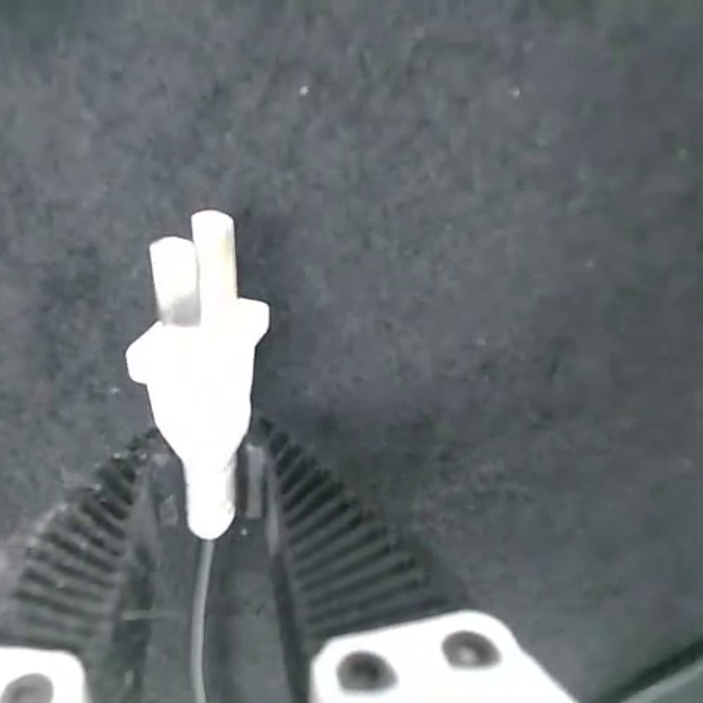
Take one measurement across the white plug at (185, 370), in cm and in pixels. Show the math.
Actual size ≈ 2.0 cm
Edges: (127, 360), (250, 382)
Apparent size = √((250 - 127)² + (382 - 360)²) = 125 px
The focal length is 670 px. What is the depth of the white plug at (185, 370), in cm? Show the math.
Depth = focal length · actual size / apparent size = 670 · 2.0 / 125 = 10.7 cm
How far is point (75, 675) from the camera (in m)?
0.072
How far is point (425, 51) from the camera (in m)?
0.096
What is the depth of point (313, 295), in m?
0.111
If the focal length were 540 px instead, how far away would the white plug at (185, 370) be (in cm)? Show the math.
Depth = focal length · actual size / apparent size = 540 · 2.0 / 125 = 8.6 cm
